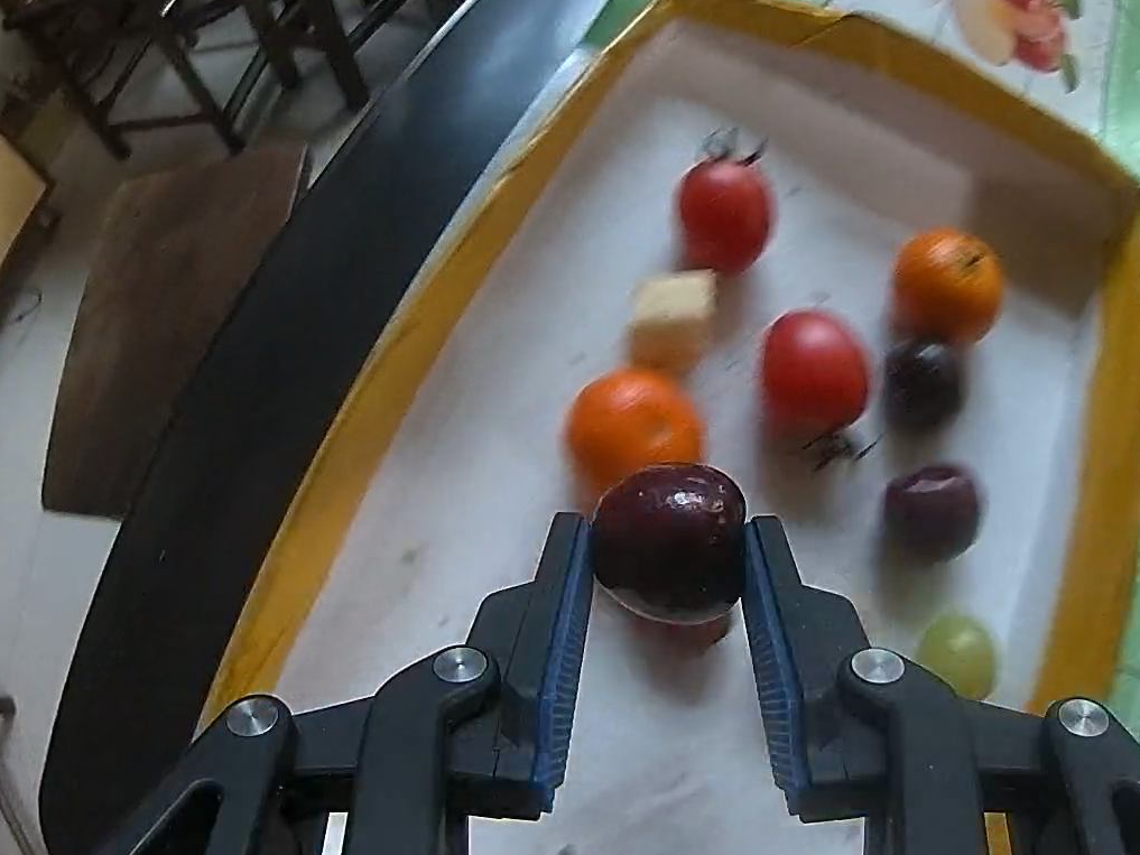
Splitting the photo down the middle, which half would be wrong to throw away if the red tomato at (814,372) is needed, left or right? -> Right
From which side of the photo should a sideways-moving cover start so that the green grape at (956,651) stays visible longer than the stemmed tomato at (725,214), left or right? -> Left
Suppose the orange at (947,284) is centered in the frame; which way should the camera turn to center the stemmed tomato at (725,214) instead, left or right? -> Left
